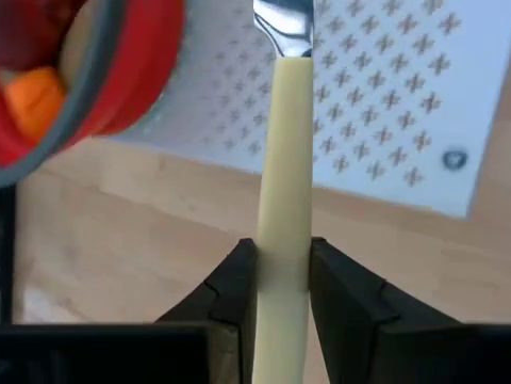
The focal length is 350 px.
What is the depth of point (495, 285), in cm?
24.9
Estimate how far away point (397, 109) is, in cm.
15.1
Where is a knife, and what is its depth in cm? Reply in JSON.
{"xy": [284, 182], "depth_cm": 10.6}
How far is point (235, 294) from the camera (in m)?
0.068
